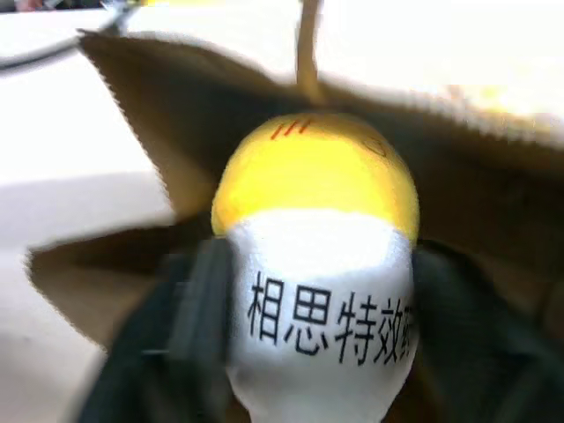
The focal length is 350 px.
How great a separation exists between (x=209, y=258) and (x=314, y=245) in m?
0.02

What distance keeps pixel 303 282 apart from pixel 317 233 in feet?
0.04

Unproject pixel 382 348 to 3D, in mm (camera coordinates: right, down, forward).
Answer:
(24, 31, 78)

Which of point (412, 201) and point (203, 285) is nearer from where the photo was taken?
point (203, 285)

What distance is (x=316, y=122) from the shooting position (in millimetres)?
95

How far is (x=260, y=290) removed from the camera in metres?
0.08

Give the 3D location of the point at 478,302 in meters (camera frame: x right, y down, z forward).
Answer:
(0.040, 0.018, 0.068)

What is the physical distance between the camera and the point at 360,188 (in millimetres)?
82

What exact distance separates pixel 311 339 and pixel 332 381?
0.01 m

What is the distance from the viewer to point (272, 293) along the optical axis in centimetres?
7.4

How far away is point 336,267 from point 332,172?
0.02 m

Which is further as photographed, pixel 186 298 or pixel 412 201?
pixel 412 201

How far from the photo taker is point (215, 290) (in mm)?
69

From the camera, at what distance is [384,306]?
7.5 centimetres

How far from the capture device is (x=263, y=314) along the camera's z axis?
0.07 m

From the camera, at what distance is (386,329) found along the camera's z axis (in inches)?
3.03
